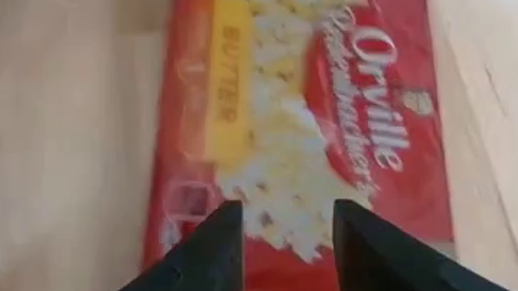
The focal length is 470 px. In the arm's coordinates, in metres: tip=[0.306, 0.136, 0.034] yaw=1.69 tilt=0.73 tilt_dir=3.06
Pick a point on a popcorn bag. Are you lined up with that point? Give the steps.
Popcorn bag: at (302, 127)
Where the gripper would land if lowered straight down: (268, 235)
Gap right in the image ≈ 0.012 m
Gap up in the image ≈ 0.035 m
Image right, in the arm's axes = (cos(yaw), sin(yaw)) = (cos(1.69), sin(1.69)) = (-0.119, 0.993)
Image up, in the arm's axes = (-sin(yaw), cos(yaw)) = (-0.993, -0.119)
Move = gap right × image right + gap up × image up = 0.012 × (-0.119, 0.993) + 0.035 × (-0.993, -0.119) = (-0.036, 0.008) m
Target = tip + move = (0.306, 0.136) + (-0.036, 0.008) = (0.270, 0.144) m
Distance to move = √((-0.036)² + 0.008²) = 0.037 m
Lined up (within 0.02 m)? 0.037 ≥ 0.02, so no
